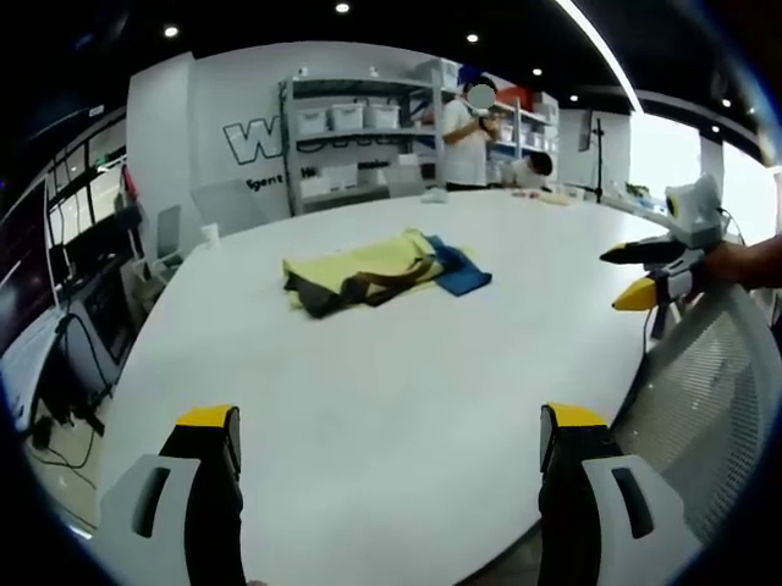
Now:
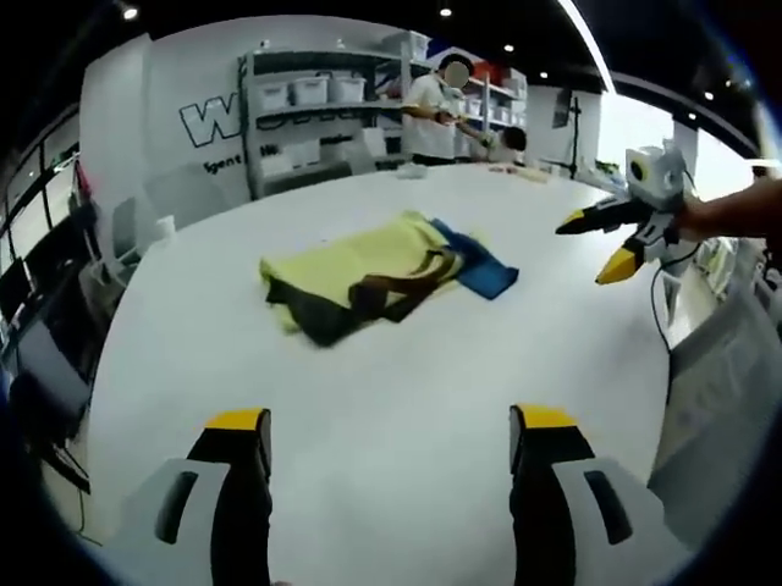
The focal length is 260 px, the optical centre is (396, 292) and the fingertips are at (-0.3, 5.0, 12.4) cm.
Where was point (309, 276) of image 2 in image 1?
[316, 271]
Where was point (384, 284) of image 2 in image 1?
[368, 279]
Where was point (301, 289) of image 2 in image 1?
[308, 280]
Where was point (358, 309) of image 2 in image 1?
[345, 295]
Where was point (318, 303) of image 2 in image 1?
[318, 290]
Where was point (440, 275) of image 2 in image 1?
[418, 275]
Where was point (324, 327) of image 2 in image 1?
[316, 305]
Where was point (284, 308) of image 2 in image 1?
[295, 293]
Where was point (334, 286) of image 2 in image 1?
[333, 279]
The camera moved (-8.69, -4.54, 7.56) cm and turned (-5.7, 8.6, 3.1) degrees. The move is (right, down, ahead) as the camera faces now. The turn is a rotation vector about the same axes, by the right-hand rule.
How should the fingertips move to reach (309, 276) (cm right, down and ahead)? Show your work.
In image 1: (316, 271)
Lens distortion: small
Corrected for the turn = (316, 271) rotated by (5.7, -8.6, -3.1) degrees = (268, 248)
Parallax in x = 268 - 309 = -41 px
Pixels from centre = 268 - 396 = -128 px
Depth = (focal length · move right - pixels from centre · move ahead) / parallax = (260 · (-8.69) - (-128) · 7.56) / (-41) = (-2259.4 - (-967.68)) / (-41) = -1291.72 / (-41) = 31.5 cm
Right of the camera ≈ -10.9 cm
Down from the camera ≈ -2.0 cm
Offset = (right, down, depth) - fingertips = (-10.9, -2.0, 31.5) - (-0.3, 5.0, 12.4) = (-10.6, -7.0, 19.1) cm
Would the fingertips close on that exact spot? no
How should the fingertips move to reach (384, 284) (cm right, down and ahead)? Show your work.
In image 1: (368, 279)
Lens distortion: small
Corrected for the turn = (368, 279) rotated by (5.7, -8.6, -3.1) degrees = (326, 255)
Parallax in x = 326 - 384 = -58 px
Pixels from centre = 326 - 396 = -70 px
Depth = (focal length · move right - pixels from centre · move ahead) / parallax = (260 · (-8.69) - (-70) · 7.56) / (-58) = (-2259.4 - (-529.2)) / (-58) = -1730.2 / (-58) = 29.8 cm
Right of the camera = (x - centre x) · depth / focal length = (384 - 396) · 29.8 / 260 = -1.4 cm
Down from the camera = (y - centre y) · depth / focal length = (284 - 292) · 29.8 / 260 = -0.9 cm
Offset = (right, down, depth) - fingertips = (-1.4, -0.9, 29.8) - (-0.3, 5.0, 12.4) = (-1.1, -5.9, 17.4) cm
Would the fingertips close on that exact spot? no
